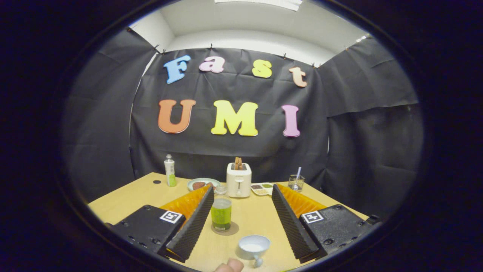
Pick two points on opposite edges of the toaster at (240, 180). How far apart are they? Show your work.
True size ≈ 11.8 cm
Opposite edges: (226, 180), (251, 180)
Apparent size = 251 − 226 = 25 px
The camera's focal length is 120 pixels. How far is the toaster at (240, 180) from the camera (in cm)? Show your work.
Depth = focal length × true size ÷ apparent size = 120 × 11.8 ÷ 25 = 56.6 cm
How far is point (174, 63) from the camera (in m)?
0.797
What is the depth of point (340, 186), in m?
0.724
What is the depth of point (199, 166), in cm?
81.7
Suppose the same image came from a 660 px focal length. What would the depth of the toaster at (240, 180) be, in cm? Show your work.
Depth = focal length × true size ÷ apparent size = 660 × 11.8 ÷ 25 = 311.5 cm
